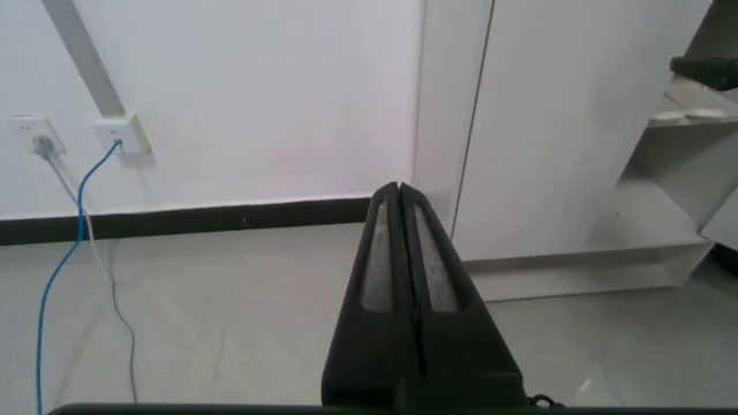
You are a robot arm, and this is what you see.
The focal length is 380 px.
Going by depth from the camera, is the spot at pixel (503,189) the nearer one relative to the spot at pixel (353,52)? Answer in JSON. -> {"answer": true}
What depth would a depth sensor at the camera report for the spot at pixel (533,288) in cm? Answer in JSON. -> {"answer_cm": 70.7}
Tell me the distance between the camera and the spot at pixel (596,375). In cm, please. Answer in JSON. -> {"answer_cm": 60.7}
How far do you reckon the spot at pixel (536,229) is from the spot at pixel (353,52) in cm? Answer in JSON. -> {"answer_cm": 40.6}
